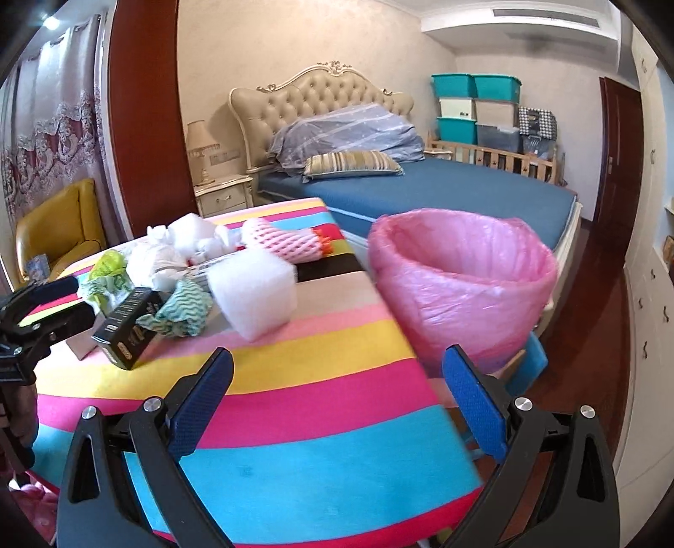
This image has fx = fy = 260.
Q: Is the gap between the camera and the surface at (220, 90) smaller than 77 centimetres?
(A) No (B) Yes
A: A
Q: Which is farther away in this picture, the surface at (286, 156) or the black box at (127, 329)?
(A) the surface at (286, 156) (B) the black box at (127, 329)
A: A
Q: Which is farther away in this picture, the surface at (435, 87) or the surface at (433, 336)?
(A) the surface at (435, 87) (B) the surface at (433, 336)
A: A
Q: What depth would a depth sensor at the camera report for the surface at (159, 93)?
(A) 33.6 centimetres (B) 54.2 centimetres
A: B
